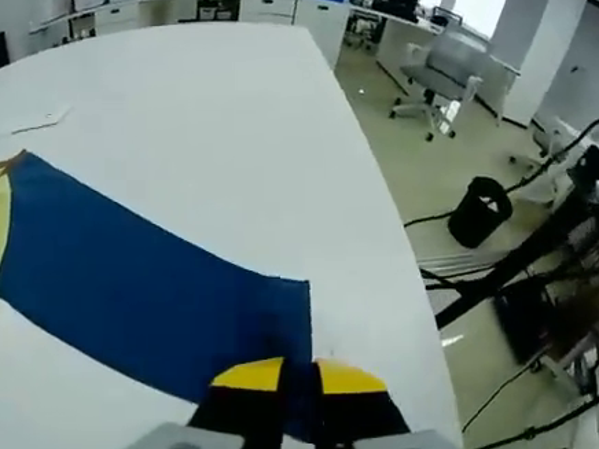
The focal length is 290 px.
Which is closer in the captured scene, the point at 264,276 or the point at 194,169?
the point at 264,276

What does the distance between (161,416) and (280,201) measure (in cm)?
20.3

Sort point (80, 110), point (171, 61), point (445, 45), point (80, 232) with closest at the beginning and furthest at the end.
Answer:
point (80, 232) < point (80, 110) < point (171, 61) < point (445, 45)

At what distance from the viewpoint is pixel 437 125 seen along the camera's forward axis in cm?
215.5

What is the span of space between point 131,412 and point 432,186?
1.734 m

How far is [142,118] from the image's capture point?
0.327 meters

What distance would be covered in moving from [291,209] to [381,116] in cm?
205.6

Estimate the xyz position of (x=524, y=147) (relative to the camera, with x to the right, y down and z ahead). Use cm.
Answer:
(251.3, -86.0, 244.4)

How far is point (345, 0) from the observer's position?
5.745 feet

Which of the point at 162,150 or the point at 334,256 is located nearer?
the point at 334,256

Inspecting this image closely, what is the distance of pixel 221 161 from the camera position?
29.1 cm

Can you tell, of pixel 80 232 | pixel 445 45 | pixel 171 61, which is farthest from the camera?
pixel 445 45

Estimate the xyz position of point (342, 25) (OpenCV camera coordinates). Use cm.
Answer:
(33.3, -150.2, 179.6)

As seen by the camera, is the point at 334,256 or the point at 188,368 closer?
the point at 188,368

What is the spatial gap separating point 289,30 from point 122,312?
2.724 ft

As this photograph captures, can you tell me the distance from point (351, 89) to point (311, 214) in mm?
2367

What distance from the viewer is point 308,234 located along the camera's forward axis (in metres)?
0.245

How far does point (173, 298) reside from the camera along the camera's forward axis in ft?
0.597

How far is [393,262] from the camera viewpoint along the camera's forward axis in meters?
0.239

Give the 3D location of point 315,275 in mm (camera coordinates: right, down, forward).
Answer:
(12, 39, 221)

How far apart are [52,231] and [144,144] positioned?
14.7 cm

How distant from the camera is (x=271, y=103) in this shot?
0.385m

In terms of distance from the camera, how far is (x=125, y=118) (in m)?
0.324
